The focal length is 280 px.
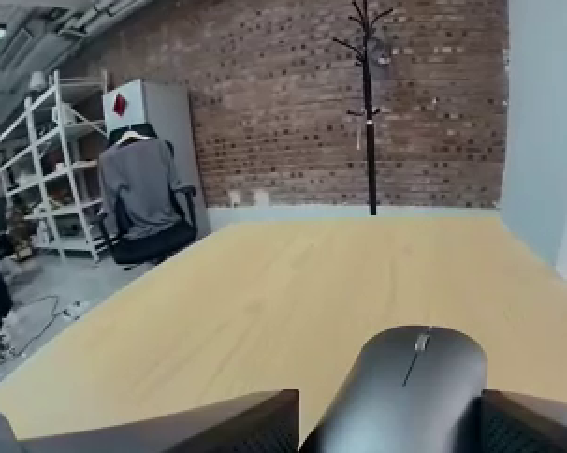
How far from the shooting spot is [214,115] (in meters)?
2.588

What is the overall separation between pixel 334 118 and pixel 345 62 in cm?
42.6

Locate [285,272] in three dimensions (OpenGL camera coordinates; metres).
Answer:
(0.001, -0.061, -0.381)

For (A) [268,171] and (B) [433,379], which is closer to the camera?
(B) [433,379]

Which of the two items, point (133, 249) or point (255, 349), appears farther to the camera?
point (133, 249)

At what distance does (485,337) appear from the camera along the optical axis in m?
0.175

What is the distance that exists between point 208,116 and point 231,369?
8.918 feet

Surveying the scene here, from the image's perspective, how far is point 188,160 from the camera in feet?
8.726

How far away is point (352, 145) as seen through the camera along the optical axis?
209.3cm

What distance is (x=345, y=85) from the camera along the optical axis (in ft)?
6.489

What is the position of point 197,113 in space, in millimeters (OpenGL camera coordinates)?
(-829, 1034, -2668)

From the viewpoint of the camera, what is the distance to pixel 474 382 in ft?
0.247

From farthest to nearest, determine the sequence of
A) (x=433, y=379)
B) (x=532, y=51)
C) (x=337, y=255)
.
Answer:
(x=532, y=51) → (x=337, y=255) → (x=433, y=379)

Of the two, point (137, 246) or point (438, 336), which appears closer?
point (438, 336)

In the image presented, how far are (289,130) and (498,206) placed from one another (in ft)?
5.805

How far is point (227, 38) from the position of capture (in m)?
2.305

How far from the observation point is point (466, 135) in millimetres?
1655

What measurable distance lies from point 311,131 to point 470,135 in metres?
1.213

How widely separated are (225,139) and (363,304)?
256.7 cm

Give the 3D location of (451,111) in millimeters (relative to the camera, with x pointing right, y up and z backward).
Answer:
(1114, 850, -1662)

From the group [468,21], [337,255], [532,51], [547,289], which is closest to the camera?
[547,289]

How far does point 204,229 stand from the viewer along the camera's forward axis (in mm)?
2917

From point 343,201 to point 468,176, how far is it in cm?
101.3
